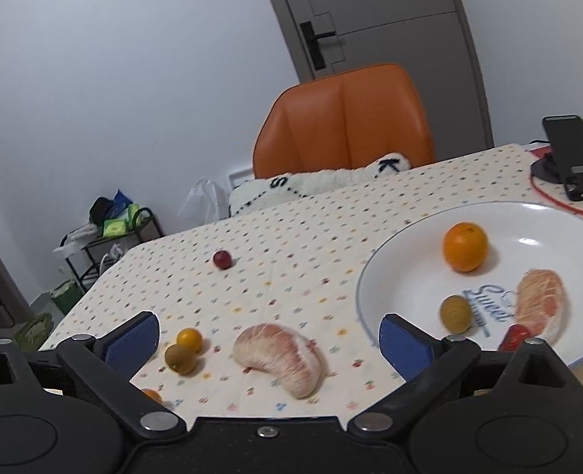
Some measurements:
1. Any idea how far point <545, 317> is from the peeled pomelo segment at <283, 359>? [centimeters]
18.3cm.
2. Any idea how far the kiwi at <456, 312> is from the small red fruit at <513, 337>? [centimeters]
4.8cm.
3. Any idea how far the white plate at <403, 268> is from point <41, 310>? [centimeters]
284.0cm.
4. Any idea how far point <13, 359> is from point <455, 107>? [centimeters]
185.2cm.
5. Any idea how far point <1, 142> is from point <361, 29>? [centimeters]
232.6cm.
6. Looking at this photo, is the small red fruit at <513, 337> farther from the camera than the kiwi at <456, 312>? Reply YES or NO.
NO.
